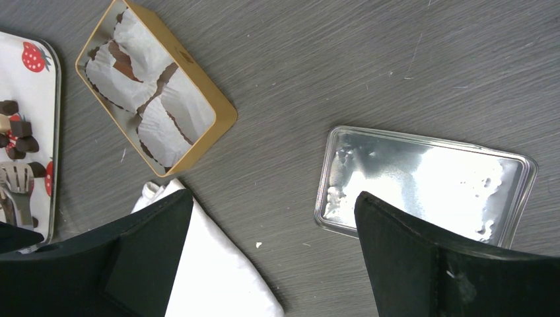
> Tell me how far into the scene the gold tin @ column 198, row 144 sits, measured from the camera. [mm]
about 328mm
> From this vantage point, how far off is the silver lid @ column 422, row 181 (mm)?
about 299mm
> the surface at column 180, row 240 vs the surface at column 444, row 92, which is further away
the surface at column 444, row 92
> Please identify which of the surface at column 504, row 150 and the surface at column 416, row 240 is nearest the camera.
the surface at column 416, row 240
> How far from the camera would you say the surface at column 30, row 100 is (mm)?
about 459mm
